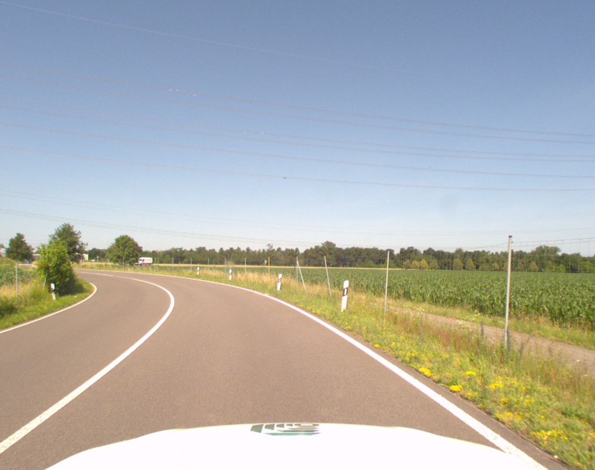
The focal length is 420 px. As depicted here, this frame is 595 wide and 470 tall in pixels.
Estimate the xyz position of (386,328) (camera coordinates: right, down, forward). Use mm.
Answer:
(1990, 2102, 9547)

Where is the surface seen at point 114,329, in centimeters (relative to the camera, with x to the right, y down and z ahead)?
(-484, 245, 1077)

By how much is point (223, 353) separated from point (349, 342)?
94.2 inches

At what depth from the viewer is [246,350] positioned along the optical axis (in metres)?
7.46

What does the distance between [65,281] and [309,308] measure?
1564 cm

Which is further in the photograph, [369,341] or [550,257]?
[369,341]

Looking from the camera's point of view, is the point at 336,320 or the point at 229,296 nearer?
the point at 336,320

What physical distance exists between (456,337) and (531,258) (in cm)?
210

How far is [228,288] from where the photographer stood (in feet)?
84.9

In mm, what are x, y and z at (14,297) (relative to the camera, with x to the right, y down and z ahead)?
(-10878, 2361, 15522)

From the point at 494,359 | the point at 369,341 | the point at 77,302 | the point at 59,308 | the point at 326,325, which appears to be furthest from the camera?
the point at 77,302

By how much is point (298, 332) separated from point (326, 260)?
7752mm

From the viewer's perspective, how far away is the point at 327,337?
27.8 ft

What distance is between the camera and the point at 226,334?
9.46 meters

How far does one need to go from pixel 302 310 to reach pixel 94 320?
21.3ft

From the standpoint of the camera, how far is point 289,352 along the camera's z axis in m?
7.25

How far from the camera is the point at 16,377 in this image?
601cm

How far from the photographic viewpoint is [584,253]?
5.27 meters

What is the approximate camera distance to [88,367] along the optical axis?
6.46 m

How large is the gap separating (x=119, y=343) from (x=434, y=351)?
623cm

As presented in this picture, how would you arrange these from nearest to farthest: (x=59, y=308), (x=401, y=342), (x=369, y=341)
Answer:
(x=401, y=342) < (x=369, y=341) < (x=59, y=308)

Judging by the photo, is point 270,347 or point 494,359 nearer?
point 494,359

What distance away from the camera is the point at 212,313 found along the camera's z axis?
44.0ft
